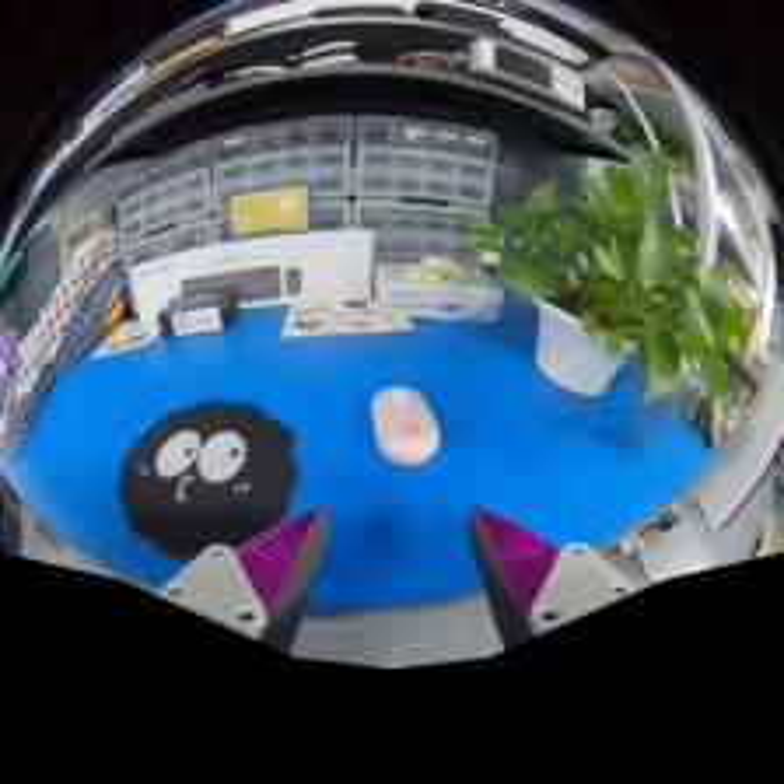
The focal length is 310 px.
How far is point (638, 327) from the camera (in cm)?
26.2
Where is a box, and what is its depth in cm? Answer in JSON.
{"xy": [397, 288], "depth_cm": 48.8}
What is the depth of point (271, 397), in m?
0.34
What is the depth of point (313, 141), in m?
0.41
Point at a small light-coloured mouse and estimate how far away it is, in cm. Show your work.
Position in the image: (404, 421)
Edges: (376, 427), (435, 427)
Apparent size = 435 - 376 = 59 px
Real size ≈ 5.4 cm
Depth = focal length · real size / apparent size = 310 · 5.4 / 59 = 28.4 cm
